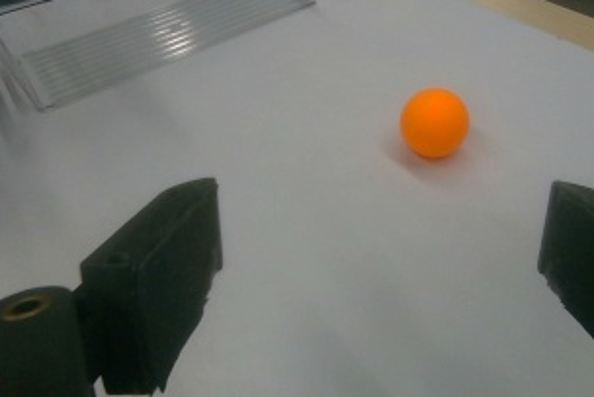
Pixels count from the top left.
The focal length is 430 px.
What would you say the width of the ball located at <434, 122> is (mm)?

40

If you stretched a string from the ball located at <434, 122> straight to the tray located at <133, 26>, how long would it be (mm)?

263

